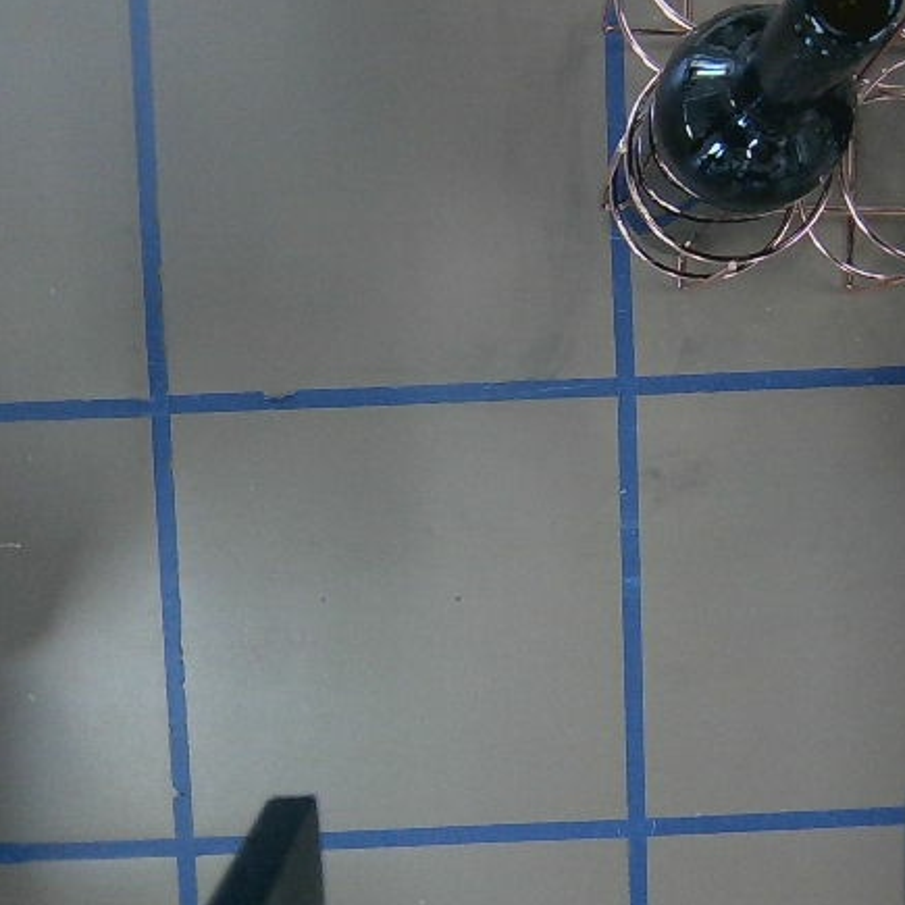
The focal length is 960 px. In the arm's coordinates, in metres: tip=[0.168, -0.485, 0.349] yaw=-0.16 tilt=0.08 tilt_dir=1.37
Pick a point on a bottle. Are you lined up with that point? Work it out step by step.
Bottle: pixel (754, 92)
Going straight down, the gripper lands at: (558, 558)
Gap right in the picture ≈ 0.061 m
Gap up in the picture ≈ 0.173 m
Picture right, in the arm's axes = (cos(yaw), sin(yaw)) = (cos(-0.16), sin(-0.16)) = (0.987, -0.159)
Picture up, in the arm's axes = (-sin(yaw), cos(yaw)) = (0.159, 0.987)
Move = gap right * picture right + gap up * picture up = 0.061 * (0.987, -0.159) + 0.173 * (0.159, 0.987) = (0.088, 0.161) m
Goal = tip + move = (0.168, -0.485) + (0.088, 0.161) = (0.256, -0.324) m
Length of the move = sqrt(0.088^2 + 0.161^2) = 0.183 m
Lined up (within 0.02 m)? 0.183 >= 0.02, so no
